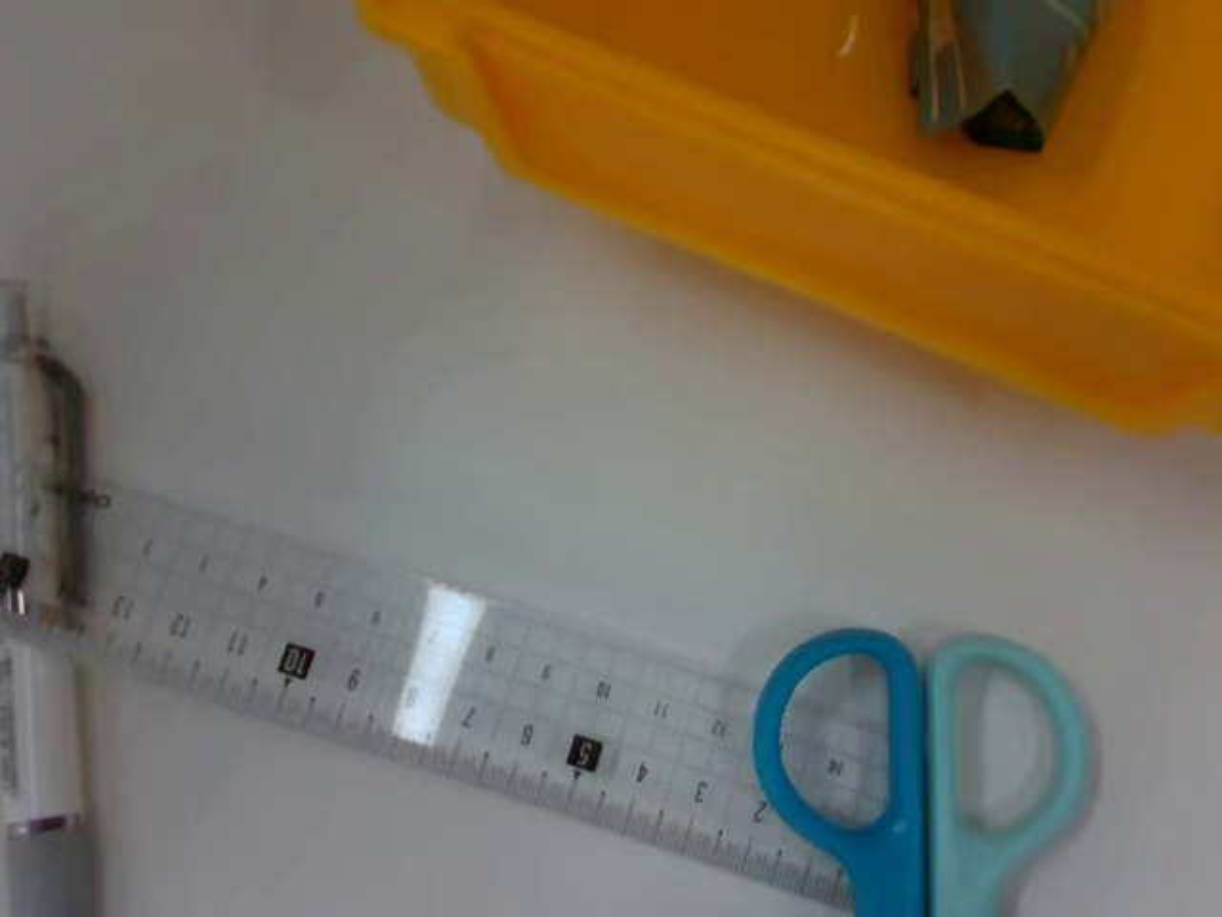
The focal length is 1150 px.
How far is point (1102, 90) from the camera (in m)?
0.203
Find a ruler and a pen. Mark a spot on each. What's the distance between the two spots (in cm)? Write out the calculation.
Ruler: at (613, 734), depth ≈ 18.7 cm
Pen: at (48, 845), depth ≈ 18.4 cm
Difference across the image ≈ 9.1 cm
Depth difference = 18.7 - 18.4 = 0.3 cm
Distance = √(difference across the image² + depth difference²) = √(9.1² + 0.3²) = 9.1 cm
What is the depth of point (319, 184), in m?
0.215
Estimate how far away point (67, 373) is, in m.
0.205
